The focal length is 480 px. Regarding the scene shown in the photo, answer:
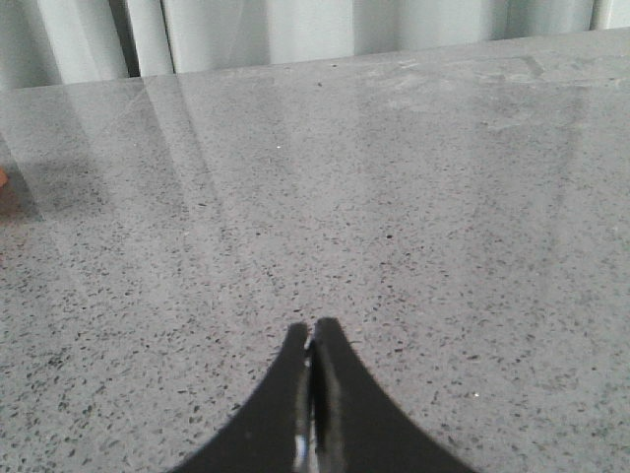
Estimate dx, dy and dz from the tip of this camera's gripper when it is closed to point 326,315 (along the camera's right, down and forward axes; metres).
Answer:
(0.004, 0.008, 0.099)

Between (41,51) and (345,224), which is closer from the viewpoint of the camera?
(345,224)

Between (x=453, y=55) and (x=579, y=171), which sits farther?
(x=453, y=55)

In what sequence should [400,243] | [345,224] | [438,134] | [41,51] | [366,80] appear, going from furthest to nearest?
1. [41,51]
2. [366,80]
3. [438,134]
4. [345,224]
5. [400,243]

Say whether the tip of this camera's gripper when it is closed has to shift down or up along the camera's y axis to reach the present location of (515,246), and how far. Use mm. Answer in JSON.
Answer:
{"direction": "up", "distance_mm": 21}

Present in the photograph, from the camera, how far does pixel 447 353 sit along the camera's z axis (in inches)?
7.51

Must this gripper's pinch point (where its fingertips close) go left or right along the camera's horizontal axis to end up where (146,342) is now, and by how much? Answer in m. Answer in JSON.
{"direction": "left", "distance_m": 0.075}

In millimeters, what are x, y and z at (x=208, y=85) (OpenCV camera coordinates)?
(-119, -160, 558)

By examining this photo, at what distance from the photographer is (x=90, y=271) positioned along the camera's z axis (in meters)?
0.263

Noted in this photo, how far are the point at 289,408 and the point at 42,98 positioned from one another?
0.612 meters

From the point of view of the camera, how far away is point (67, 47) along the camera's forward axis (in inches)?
24.05

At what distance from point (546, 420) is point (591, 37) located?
559mm

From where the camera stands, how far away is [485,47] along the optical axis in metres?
0.587

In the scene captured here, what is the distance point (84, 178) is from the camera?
368 mm

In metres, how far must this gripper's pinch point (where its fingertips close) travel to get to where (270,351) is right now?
0.089

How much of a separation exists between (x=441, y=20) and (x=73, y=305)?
54.8cm

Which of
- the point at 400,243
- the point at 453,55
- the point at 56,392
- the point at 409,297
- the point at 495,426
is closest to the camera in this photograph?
the point at 495,426

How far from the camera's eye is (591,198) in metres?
0.277

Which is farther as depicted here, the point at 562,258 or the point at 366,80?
the point at 366,80

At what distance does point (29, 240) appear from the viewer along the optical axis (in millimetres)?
297

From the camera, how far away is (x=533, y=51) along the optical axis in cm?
54.9

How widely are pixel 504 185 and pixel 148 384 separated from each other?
228 mm

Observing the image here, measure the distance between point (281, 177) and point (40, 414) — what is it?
204mm

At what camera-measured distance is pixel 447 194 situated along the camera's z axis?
297mm

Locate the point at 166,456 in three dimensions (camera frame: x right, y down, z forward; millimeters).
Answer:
(-49, 78, 165)

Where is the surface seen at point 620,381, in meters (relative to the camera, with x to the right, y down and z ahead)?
(0.109, 0.055, 0.172)
